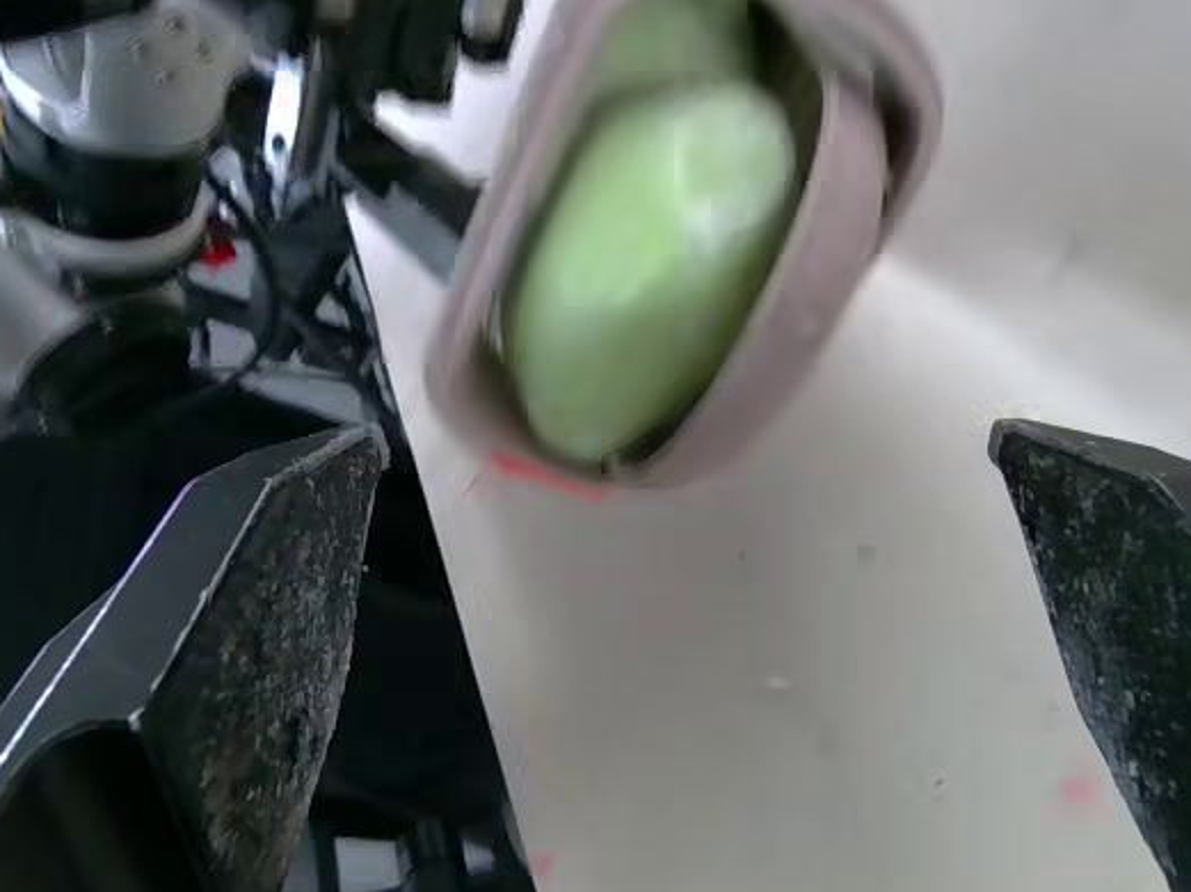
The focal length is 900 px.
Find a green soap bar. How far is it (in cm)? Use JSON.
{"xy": [638, 280], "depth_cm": 9.5}
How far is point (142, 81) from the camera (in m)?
0.26
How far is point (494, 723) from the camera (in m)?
0.25
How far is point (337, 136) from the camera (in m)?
0.17
